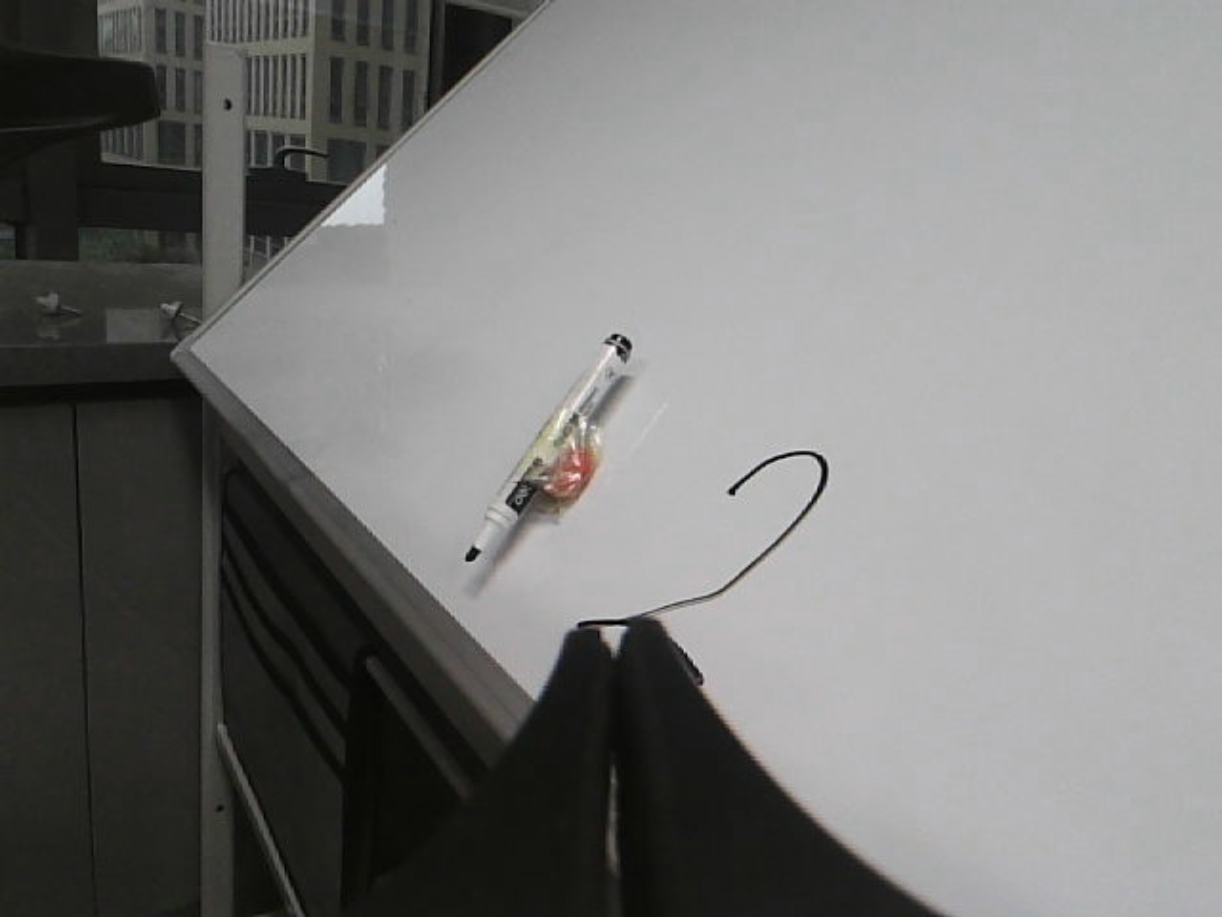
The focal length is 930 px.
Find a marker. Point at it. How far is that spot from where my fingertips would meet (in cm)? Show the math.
Where the fingertips would meet: pixel (623, 692), depth ≈ 11.7 cm
Marker: pixel (587, 392), depth ≈ 47.0 cm
Ahead = object depth - fingertip depth = 47.0 - 11.7 = 35.3 cm
Right of the fingertips ≈ -1.7 cm
Down from the fingertips ≈ -5.5 cm
Total distance = √(ahead² + right² + down²) = √(35.3² + (-1.7)² + (-5.5)²) = 35.8 cm
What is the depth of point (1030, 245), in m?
0.40
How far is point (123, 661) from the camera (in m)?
1.07
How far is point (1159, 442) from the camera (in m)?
0.31
